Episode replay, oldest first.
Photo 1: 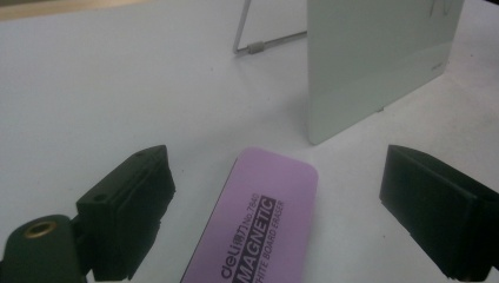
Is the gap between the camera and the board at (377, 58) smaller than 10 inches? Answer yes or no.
Yes.
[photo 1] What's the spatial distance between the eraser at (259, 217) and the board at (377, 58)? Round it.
6 inches.
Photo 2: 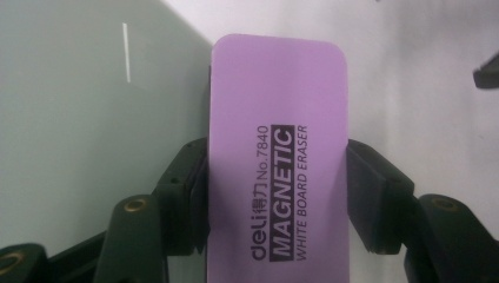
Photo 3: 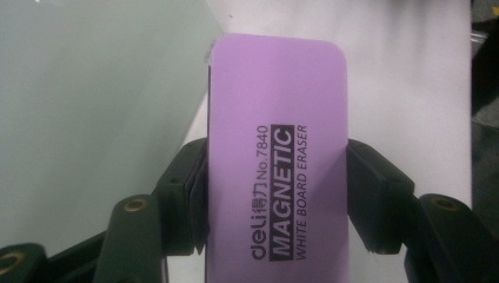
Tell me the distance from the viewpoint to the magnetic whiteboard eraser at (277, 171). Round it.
3 inches.
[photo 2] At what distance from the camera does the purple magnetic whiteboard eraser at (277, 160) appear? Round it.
3 inches.
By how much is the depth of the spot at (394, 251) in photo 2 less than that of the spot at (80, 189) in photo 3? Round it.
2 inches.
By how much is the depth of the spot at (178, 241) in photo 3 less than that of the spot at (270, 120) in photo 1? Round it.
6 inches.
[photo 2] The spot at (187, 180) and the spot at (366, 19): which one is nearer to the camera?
The spot at (187, 180).
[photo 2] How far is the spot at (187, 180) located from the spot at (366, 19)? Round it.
9 inches.
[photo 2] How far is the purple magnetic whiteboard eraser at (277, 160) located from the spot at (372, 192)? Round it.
1 inch.
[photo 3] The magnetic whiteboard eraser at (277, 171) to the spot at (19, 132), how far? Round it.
4 inches.
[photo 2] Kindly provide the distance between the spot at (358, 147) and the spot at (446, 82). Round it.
6 inches.
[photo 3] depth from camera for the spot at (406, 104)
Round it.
8 inches.
